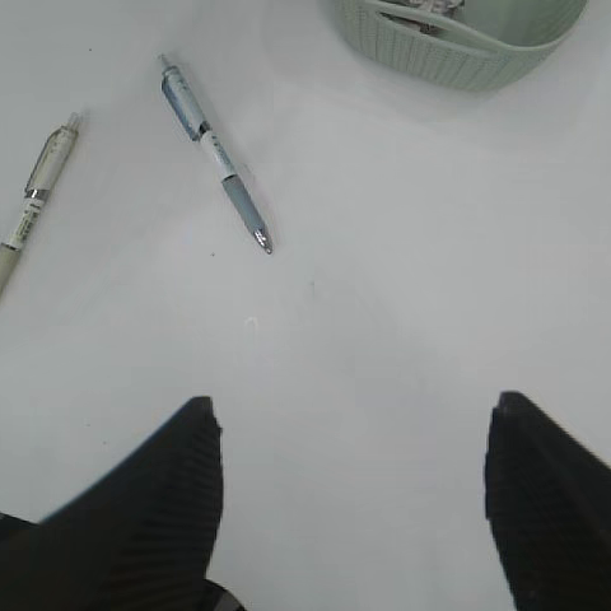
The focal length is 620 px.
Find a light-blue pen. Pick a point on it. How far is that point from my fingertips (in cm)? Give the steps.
Where the fingertips would meet: at (351, 412), depth ≈ 12.1 cm
Light-blue pen: at (181, 98), depth ≈ 41.2 cm
Ahead = object depth - fingertip depth = 41.2 - 12.1 = 29.1 cm
Right of the fingertips ≈ -11.5 cm
Down from the fingertips ≈ -14.6 cm
Distance = sqrt(ahead^2 + right^2 + down^2) = sqrt(29.1^2 + (-11.5)^2 + (-14.6)^2) = 34.5 cm
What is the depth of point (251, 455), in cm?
39.5
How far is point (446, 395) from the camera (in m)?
0.405
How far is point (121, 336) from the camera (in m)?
0.399
